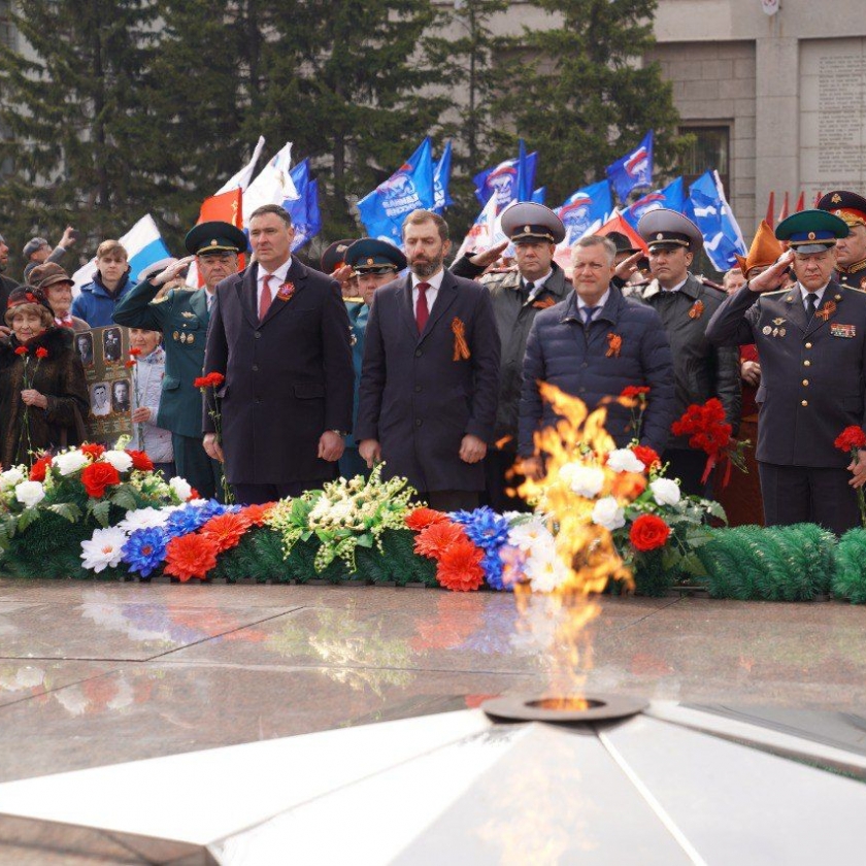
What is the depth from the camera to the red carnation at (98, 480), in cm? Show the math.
Opposite edges: (80, 479), (120, 479)
Actual span parallel to the image plane ~ 17.8 cm
Span in the image = 120 - 80 = 40 px
Focal length ~ 1430 px
Distance = focal length * actual span / span in the image = 1430 * 17.8 / 40 = 636.4 cm
